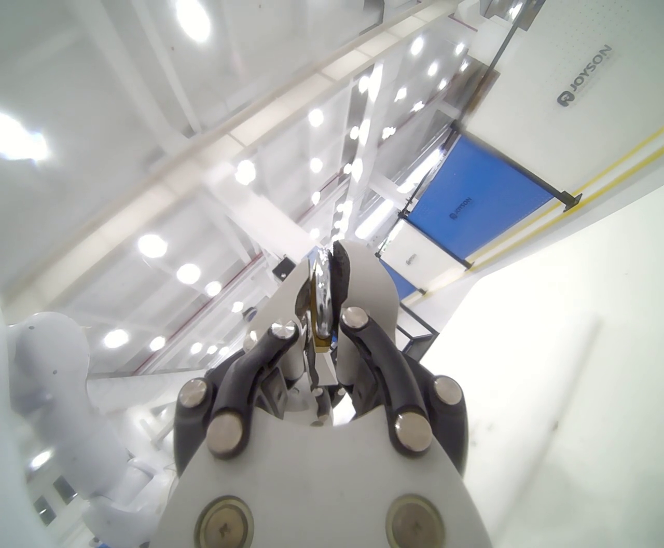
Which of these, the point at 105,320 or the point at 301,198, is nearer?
the point at 105,320

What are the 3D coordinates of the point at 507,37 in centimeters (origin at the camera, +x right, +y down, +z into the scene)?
(112.5, -140.4, 144.9)

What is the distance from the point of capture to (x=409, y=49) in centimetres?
451.9

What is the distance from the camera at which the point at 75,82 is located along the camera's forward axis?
2201 mm

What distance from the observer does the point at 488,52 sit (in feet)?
16.314

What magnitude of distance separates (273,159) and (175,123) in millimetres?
1556

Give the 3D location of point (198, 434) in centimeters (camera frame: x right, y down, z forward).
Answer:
(-3.5, 4.6, 6.4)

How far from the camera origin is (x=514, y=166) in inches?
78.30

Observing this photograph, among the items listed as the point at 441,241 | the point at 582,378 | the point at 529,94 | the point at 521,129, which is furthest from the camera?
the point at 441,241

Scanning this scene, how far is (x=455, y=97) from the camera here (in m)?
6.212

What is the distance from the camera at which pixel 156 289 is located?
444.2cm

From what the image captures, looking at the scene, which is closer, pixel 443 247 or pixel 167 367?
pixel 443 247

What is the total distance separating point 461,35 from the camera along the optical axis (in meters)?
5.222

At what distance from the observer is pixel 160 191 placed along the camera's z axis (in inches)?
118.03

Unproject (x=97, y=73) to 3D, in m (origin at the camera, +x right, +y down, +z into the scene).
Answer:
(-2.340, -1.882, 2.294)

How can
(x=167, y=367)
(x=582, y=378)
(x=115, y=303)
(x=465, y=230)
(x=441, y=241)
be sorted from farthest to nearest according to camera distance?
(x=167, y=367)
(x=115, y=303)
(x=441, y=241)
(x=465, y=230)
(x=582, y=378)

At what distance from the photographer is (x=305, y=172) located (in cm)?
512.6

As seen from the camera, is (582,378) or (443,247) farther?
(443,247)

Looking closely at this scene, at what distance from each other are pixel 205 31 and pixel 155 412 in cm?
715.9

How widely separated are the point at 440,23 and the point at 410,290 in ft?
17.485

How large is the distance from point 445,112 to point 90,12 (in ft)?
22.895

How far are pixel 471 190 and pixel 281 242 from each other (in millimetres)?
2534

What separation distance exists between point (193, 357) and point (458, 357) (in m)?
7.544
